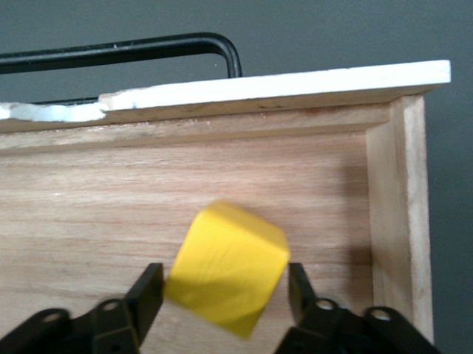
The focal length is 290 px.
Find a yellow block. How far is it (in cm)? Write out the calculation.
Location: (232, 258)
Edges: (183, 244), (274, 289)
Size in pixels = sqrt((274 - 183)**2 + (289 - 244)**2) = 102 px
Real size ~ 5.3 cm
Depth = focal length * real size / size in pixels = 290 * 5.3 / 102 = 15.1 cm
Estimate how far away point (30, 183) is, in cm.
22.8
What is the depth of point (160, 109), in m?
0.136
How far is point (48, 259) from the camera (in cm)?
23.5
